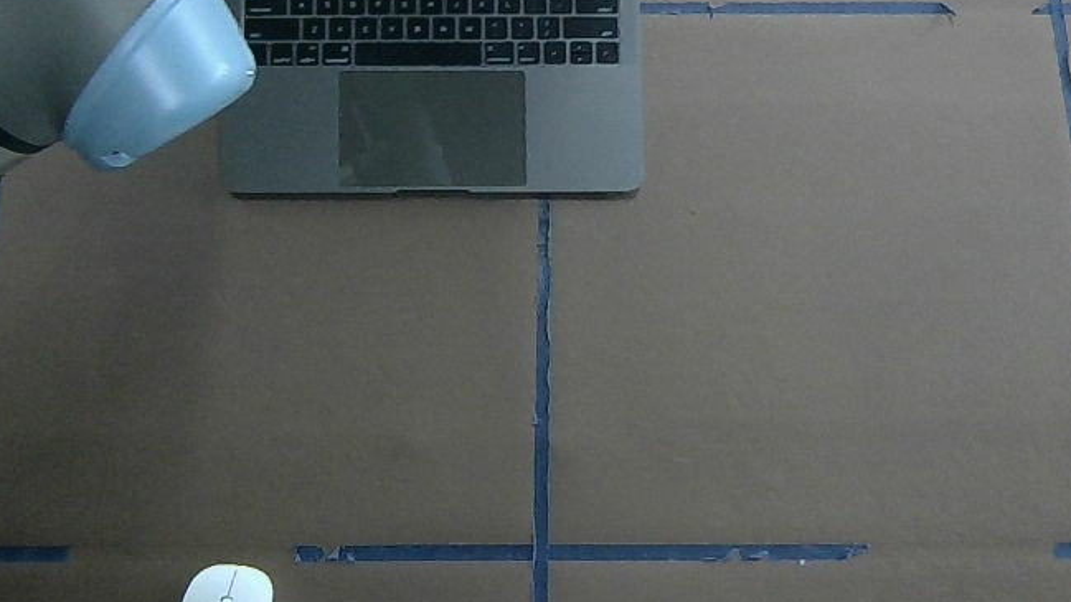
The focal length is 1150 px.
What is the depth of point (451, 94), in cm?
86.0
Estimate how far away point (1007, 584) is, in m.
0.754
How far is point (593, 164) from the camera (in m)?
0.843
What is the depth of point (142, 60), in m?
0.403
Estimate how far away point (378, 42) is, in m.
0.852
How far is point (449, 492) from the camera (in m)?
0.768
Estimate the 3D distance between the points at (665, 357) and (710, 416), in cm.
5.0
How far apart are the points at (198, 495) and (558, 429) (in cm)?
24.3
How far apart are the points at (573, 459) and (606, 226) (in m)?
0.165
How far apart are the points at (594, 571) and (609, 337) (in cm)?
15.4
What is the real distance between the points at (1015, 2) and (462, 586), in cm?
59.7
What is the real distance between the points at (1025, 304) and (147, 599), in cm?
62.6
